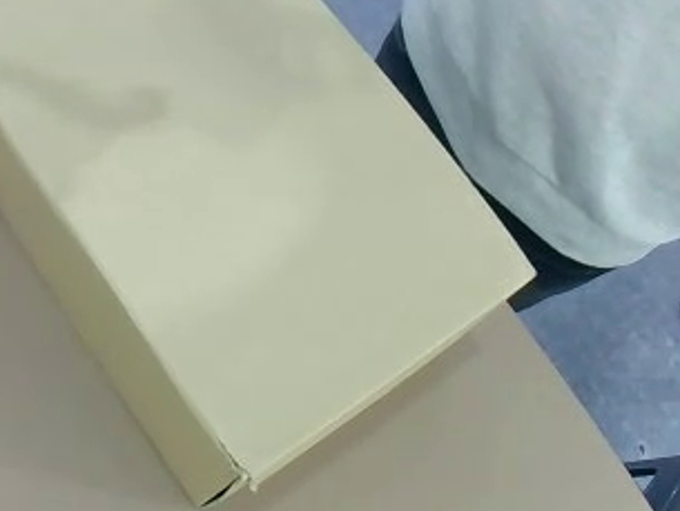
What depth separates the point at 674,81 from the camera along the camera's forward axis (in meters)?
0.561

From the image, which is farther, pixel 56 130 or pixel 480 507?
pixel 480 507

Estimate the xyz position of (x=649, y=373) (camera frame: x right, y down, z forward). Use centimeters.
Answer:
(71.4, 24.7, 174.5)

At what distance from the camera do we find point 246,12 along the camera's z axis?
1.562 feet

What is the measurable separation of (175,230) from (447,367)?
24.1cm

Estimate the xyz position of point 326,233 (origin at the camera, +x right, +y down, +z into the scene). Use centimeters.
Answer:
(-0.7, -1.2, 42.9)

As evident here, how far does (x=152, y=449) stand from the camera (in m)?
0.469

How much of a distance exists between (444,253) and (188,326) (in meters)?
0.151

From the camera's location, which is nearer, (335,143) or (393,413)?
(335,143)

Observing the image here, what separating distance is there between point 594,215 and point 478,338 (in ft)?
0.629

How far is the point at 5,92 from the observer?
402 millimetres

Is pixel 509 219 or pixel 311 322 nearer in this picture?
pixel 311 322

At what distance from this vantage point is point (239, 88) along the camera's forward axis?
0.450 metres

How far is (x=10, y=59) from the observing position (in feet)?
1.351

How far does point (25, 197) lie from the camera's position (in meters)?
0.425

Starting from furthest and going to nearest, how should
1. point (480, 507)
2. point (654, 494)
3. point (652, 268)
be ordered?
point (652, 268) → point (654, 494) → point (480, 507)

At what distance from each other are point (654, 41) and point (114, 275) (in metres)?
0.413

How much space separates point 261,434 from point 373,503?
0.161 meters

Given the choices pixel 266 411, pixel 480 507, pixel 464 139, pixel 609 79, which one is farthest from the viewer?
pixel 464 139

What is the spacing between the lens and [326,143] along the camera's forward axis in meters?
0.453

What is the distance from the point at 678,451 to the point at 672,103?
1.352 metres

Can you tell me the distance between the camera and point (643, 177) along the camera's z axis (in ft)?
2.093

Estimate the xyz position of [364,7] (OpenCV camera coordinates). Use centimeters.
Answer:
(7.6, -63.5, 201.5)
